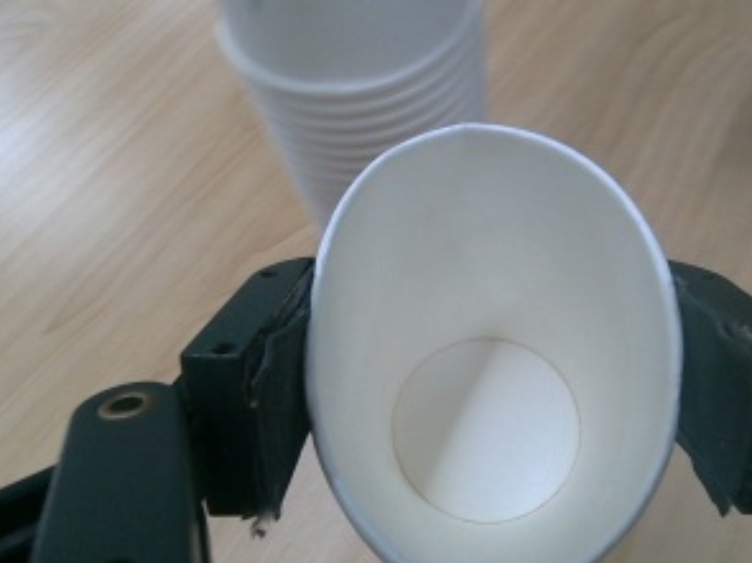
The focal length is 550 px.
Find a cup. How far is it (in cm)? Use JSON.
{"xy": [495, 421], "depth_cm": 12.4}
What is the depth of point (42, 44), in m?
0.310
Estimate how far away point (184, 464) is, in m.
0.060
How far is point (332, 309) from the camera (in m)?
0.096
